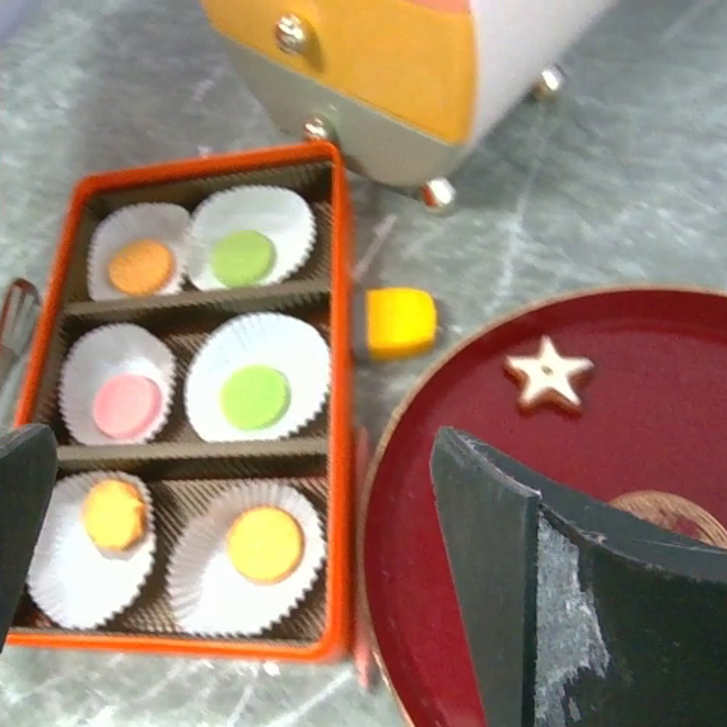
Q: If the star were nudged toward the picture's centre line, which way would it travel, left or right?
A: Left
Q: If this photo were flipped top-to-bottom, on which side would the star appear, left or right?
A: Right
